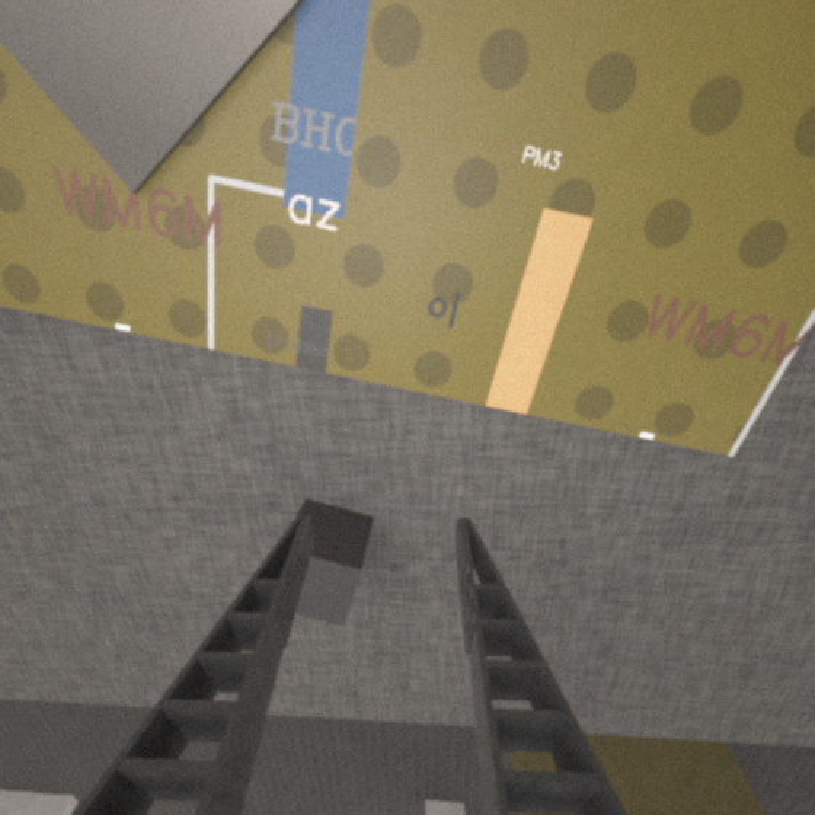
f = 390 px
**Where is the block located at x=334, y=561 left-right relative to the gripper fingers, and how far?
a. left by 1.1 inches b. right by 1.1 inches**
a

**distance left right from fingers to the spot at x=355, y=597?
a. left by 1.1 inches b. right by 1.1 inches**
a

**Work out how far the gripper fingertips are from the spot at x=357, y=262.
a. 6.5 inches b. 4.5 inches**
b

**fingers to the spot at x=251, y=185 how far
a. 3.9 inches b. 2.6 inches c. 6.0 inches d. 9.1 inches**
c

